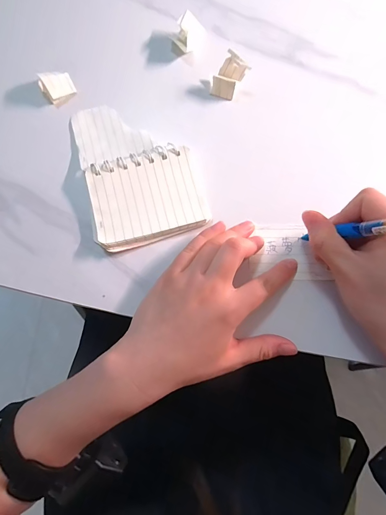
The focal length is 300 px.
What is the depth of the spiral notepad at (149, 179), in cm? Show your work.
Opposite edges: (101, 106), (132, 249)
Physical size ≈ 13.9 cm
Size in the image = √((132 − 101)² + (249 − 106)²) = 146 px
Depth = focal length × physical size / size in the image = 300 × 13.9 / 146 = 28.6 cm
